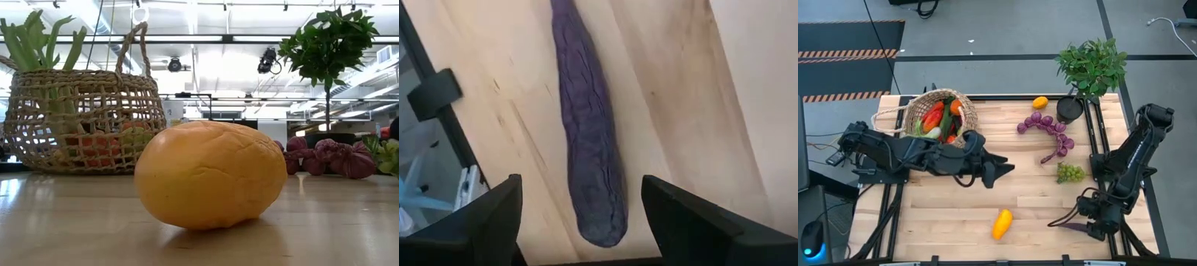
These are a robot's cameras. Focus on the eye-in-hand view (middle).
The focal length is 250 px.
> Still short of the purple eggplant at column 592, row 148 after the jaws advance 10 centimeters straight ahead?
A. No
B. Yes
A. No
